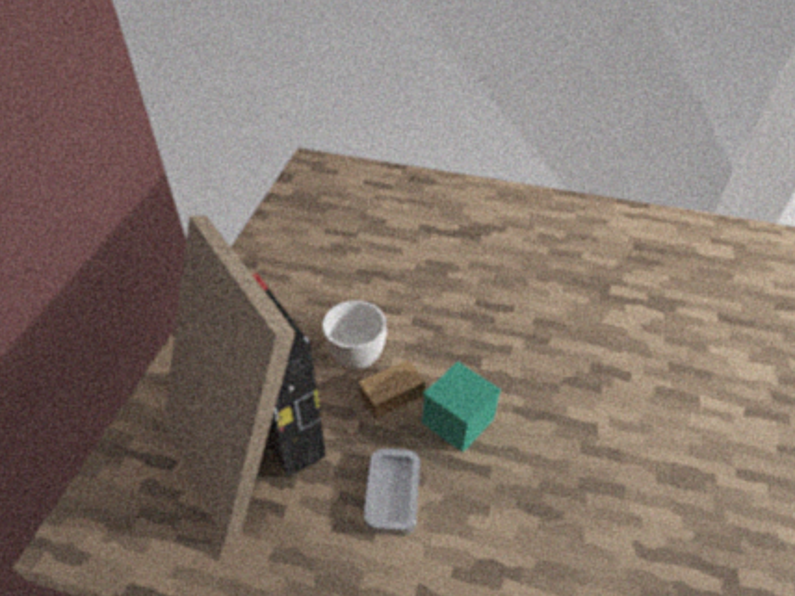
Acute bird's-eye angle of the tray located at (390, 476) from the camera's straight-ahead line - 4 degrees
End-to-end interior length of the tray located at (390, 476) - 6.3 centimeters
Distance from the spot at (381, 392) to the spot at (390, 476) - 8.2 centimeters
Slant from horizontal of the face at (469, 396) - 0 degrees
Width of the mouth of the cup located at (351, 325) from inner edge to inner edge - 6.0 centimeters
